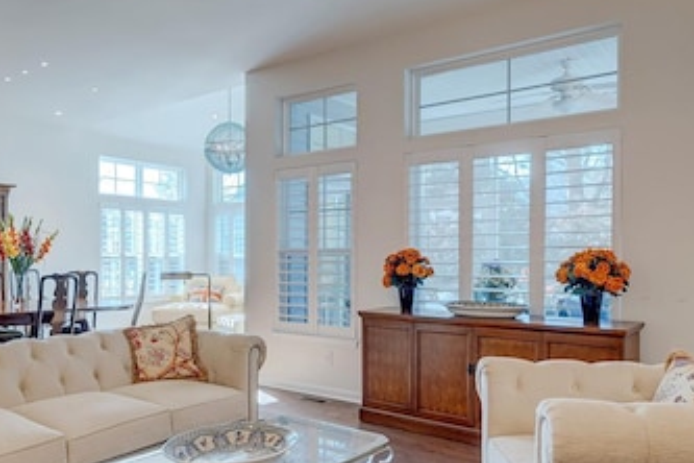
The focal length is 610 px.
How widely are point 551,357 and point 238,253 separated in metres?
6.92

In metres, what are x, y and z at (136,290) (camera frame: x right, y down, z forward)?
(-3.27, 0.92, 9.03)

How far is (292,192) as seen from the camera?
5.76 metres

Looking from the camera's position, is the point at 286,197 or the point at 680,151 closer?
the point at 680,151

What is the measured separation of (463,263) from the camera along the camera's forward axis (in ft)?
16.0

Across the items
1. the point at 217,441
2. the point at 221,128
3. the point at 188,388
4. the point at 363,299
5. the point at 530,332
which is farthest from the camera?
the point at 221,128

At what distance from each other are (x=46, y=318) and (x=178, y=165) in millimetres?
5394

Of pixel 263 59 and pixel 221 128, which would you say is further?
pixel 221 128

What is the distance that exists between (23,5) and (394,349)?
3648 millimetres

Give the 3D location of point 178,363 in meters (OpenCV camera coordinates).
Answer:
(-1.03, 0.80, 3.55)

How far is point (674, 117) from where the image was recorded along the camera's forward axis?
14.1 feet

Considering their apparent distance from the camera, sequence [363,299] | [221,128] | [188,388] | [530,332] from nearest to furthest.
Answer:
[188,388]
[530,332]
[363,299]
[221,128]

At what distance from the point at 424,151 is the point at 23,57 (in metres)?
3.56

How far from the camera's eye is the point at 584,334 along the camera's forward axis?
395cm

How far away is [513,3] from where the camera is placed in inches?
189

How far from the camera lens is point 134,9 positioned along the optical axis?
4363 mm

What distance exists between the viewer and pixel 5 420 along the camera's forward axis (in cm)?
238

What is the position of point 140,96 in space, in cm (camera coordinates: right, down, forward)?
(-230, -148, 662)

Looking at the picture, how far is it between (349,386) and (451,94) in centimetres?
252

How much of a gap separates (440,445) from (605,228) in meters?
1.80

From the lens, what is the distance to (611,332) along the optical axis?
3.86 m

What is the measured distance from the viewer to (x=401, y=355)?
460cm

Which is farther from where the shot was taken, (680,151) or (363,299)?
(363,299)
